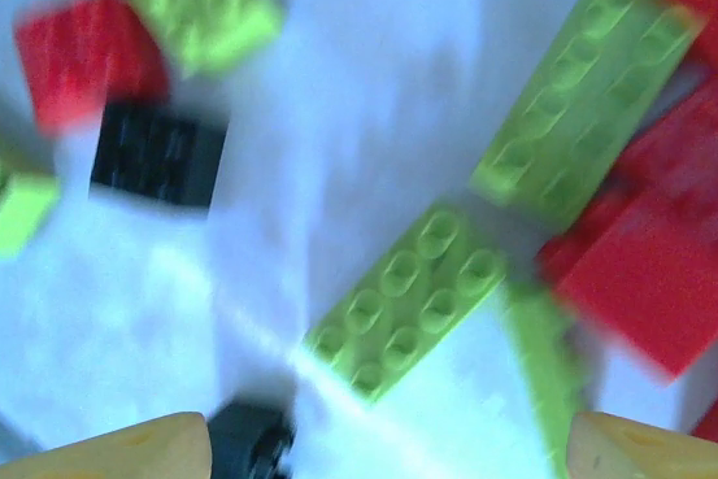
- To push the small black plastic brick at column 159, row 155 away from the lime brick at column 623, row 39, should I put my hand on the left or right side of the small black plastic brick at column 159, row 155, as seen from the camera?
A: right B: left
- A: right
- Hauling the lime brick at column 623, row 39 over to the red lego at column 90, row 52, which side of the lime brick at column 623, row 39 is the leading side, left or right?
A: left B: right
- A: left
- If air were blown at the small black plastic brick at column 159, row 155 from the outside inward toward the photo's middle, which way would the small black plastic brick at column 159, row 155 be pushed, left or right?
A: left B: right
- B: right
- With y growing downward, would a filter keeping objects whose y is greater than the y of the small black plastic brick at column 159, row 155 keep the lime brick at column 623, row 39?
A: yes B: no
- B: no
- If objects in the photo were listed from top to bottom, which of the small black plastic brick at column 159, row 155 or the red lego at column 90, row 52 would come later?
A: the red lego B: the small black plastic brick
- B: the small black plastic brick
